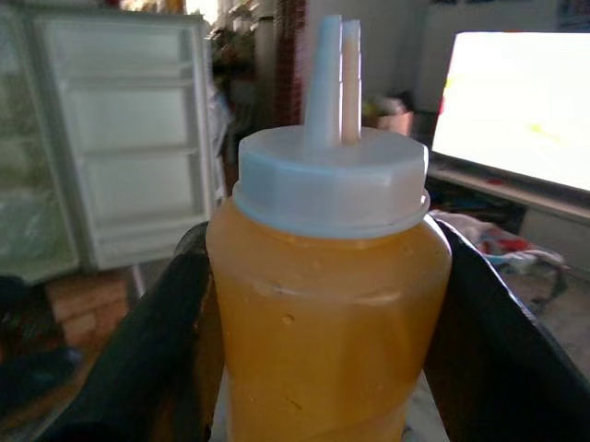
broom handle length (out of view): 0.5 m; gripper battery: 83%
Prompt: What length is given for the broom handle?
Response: The broom handle's length is given as 0.5 m.

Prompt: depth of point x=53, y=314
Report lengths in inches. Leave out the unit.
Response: 37.2

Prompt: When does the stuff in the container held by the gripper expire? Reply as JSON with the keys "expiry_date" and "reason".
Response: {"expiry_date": null, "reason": "The photo can't show when it expires."}

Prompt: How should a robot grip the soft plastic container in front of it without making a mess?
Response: Hold it upright by its sides with a light, even grip so that nothing squirts out of the nozzle.

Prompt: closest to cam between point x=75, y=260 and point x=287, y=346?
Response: point x=287, y=346

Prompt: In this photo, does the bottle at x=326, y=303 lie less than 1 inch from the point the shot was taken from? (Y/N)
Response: N

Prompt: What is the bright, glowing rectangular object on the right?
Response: It looks like a lit screen, such as a television.

